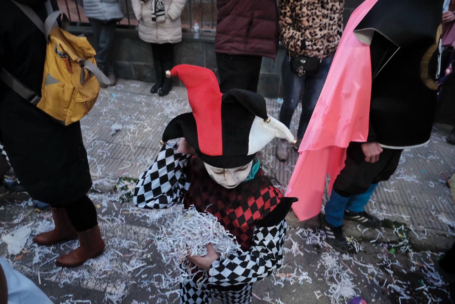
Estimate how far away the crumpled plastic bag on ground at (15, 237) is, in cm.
263.9
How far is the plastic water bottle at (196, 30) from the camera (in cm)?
510.5
